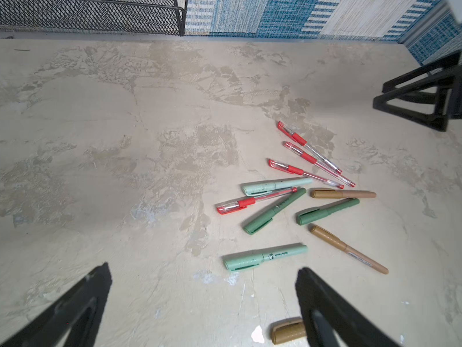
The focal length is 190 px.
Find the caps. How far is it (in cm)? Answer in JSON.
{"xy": [239, 262], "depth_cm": 27.5}
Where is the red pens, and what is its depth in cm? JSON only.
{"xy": [299, 139], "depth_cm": 38.7}
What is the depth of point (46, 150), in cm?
29.6
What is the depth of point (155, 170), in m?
0.32
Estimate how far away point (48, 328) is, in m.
0.07
